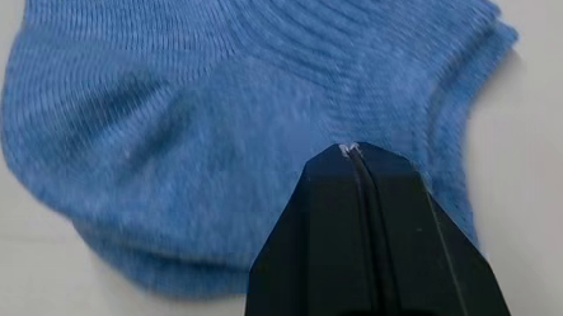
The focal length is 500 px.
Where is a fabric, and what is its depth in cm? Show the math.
Position in the image: (217, 31)
Edge pixels: (11, 56), (502, 24)
Apparent size = sqrt((502 - 11)^2 + (56 - 24)^2) = 492 px
Real size ≈ 10.7 cm
Distance from the camera = focal length * real size / apparent size = 500 * 10.7 / 492 = 10.9 cm
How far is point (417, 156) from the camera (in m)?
0.10
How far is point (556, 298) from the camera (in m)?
0.09
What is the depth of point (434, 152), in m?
0.10
